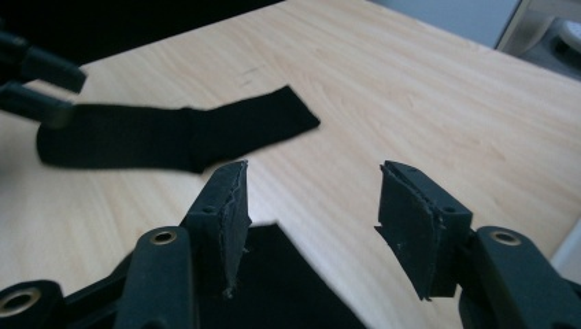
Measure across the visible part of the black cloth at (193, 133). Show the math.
Actual size ≈ 27.2 cm
Edge pixels: (37, 147), (320, 122)
Apparent size = √((320 − 37)² + (147 − 122)²) = 284 px
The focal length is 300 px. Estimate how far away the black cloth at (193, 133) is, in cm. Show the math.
Depth = focal length × actual size ÷ apparent size = 300 × 27.2 ÷ 284 = 28.7 cm
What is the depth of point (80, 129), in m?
0.296
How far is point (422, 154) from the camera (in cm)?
27.0
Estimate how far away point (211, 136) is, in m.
0.285
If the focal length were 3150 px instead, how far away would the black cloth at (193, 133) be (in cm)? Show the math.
Depth = focal length × actual size ÷ apparent size = 3150 × 27.2 ÷ 284 = 301.7 cm
